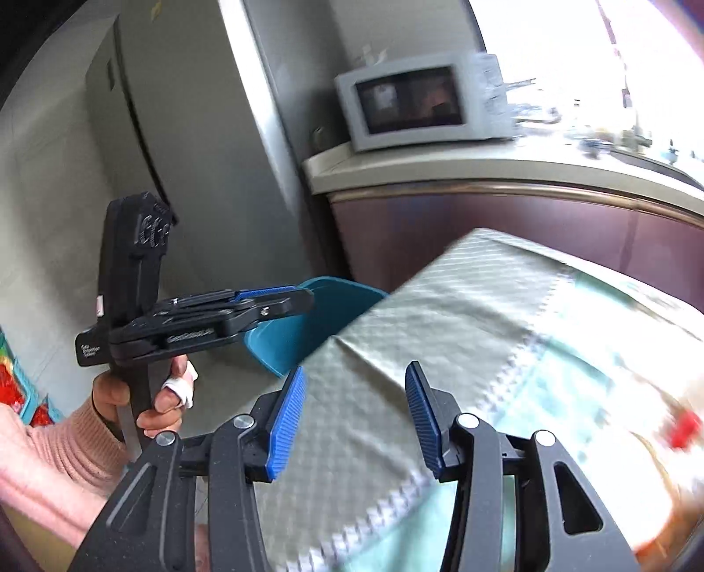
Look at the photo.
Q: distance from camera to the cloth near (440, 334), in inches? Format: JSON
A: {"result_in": 9.5}
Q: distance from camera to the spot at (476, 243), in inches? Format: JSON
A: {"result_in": 13.3}
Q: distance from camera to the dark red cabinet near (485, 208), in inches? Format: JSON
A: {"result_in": 18.8}
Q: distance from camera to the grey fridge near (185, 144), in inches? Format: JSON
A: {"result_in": 19.9}
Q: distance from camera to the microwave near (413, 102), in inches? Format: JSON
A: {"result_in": 20.9}
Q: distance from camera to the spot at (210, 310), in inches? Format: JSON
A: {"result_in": 5.6}
